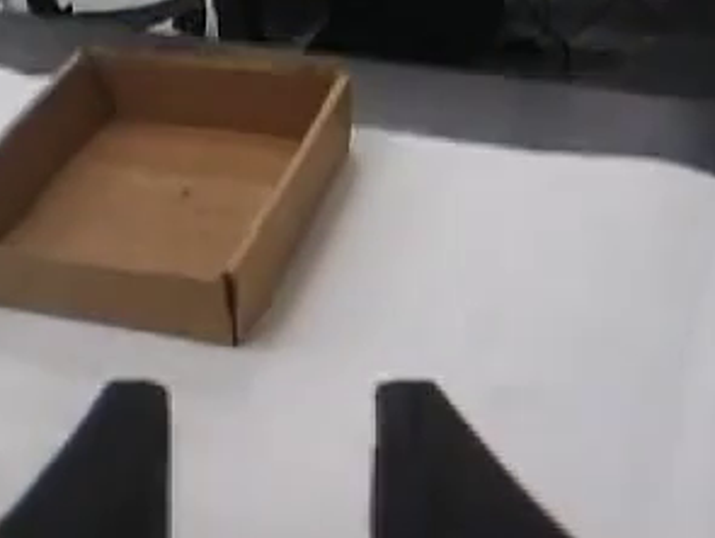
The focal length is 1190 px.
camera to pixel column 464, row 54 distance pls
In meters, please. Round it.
2.01

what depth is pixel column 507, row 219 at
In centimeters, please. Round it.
55

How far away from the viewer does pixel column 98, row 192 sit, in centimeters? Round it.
59

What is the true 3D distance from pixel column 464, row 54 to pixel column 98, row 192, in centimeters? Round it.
149

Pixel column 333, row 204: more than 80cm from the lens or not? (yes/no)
No

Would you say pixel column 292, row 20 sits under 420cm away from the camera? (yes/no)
Yes

